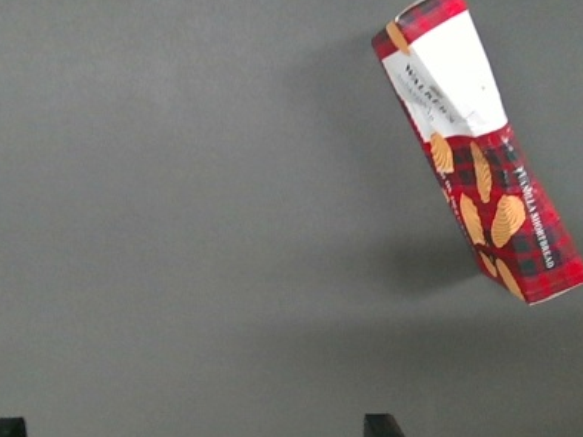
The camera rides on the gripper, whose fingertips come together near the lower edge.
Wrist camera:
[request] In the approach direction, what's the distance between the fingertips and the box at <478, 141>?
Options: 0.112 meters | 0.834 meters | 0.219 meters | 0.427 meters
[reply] 0.219 meters
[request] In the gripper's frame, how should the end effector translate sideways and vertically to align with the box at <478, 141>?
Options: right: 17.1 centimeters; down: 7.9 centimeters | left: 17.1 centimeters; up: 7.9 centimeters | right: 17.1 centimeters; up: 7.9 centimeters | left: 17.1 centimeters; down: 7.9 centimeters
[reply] right: 17.1 centimeters; up: 7.9 centimeters
